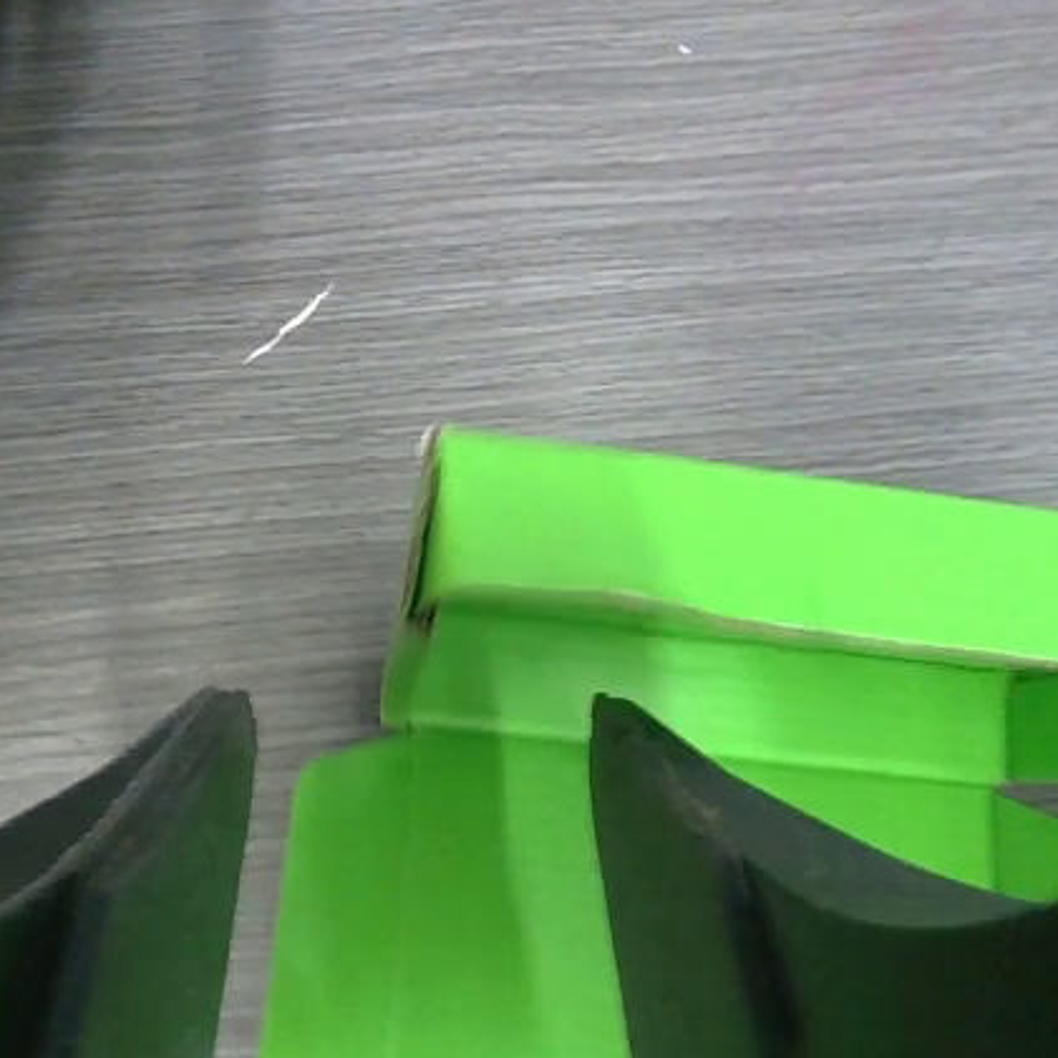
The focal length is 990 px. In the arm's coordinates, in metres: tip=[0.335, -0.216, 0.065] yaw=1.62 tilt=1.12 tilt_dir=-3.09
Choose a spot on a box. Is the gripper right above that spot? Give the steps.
Box: pixel (550, 578)
Spot straight below the gripper: (424, 747)
Gap right in the image ≈ 0.016 m
Gap up in the image ≈ 0.010 m
Image right, in the arm's axes = (cos(yaw), sin(yaw)) = (cos(1.62), sin(1.62)) = (-0.049, 0.999)
Image up, in the arm's axes = (-sin(yaw), cos(yaw)) = (-0.999, -0.049)
Move = gap right × image right + gap up × image up = 0.016 × (-0.049, 0.999) + 0.010 × (-0.999, -0.049) = (-0.011, 0.015) m
Goal = tip + move = (0.335, -0.216) + (-0.011, 0.015) = (0.324, -0.201) m
Length of the move = √((-0.011)² + 0.015²) = 0.019 m
Lined up (within 0.02 m)? 0.019 < 0.02, so yes
